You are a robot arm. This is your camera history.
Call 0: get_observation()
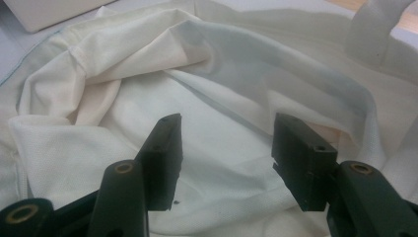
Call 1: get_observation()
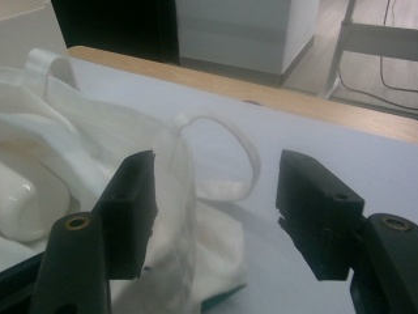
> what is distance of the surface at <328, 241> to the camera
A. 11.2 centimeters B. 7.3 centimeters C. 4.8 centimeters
B. 7.3 centimeters
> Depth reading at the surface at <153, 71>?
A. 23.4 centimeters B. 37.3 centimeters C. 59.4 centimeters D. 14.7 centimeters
C. 59.4 centimeters
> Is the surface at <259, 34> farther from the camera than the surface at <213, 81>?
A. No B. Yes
B. Yes
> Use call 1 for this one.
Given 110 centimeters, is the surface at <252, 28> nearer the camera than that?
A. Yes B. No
B. No
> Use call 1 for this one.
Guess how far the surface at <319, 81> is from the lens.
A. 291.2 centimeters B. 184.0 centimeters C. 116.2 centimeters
B. 184.0 centimeters
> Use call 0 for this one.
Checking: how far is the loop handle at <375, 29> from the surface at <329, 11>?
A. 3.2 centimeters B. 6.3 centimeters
A. 3.2 centimeters
